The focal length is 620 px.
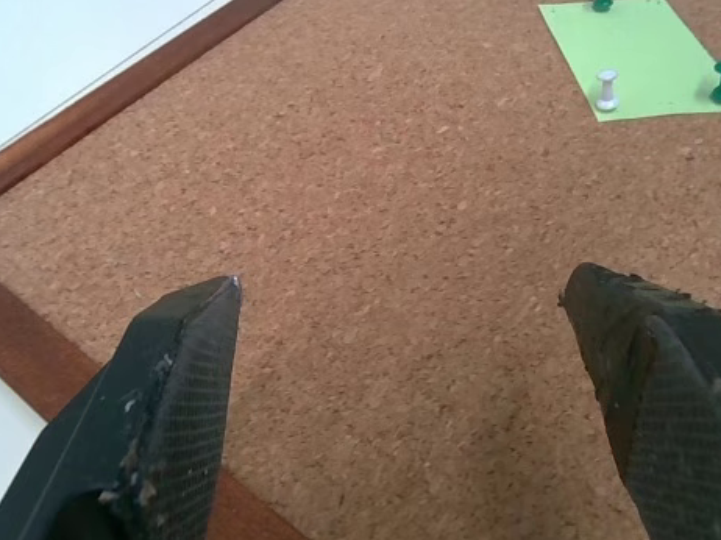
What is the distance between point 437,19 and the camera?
0.249m

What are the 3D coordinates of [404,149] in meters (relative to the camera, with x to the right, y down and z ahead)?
(0.015, -0.040, 0.202)

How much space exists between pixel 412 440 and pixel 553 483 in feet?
0.102

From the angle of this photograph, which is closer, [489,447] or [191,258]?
[489,447]

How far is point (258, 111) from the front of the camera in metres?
0.221

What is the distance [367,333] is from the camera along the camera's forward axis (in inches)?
6.28

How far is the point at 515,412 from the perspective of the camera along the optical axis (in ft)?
0.469

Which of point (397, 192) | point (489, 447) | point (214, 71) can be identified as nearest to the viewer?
point (489, 447)

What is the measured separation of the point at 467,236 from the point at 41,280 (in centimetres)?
12.5

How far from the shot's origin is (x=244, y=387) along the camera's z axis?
0.153m

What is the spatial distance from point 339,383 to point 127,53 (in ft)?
0.665

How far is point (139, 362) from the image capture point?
0.072 meters

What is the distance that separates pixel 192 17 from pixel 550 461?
0.255 m

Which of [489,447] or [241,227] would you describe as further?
[241,227]

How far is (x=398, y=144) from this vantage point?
20.3 cm

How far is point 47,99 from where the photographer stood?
25.7 centimetres

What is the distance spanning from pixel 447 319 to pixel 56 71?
21.9 cm

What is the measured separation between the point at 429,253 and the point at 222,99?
0.107 metres

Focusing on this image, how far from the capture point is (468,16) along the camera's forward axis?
0.816 ft

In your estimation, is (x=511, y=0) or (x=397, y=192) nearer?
(x=397, y=192)

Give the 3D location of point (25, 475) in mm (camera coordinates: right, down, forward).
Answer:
(-34, 21, 63)

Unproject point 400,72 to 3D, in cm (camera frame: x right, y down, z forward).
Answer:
(1.5, -7.4, 22.8)

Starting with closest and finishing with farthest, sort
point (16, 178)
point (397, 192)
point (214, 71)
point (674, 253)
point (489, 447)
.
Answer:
point (489, 447), point (674, 253), point (397, 192), point (16, 178), point (214, 71)
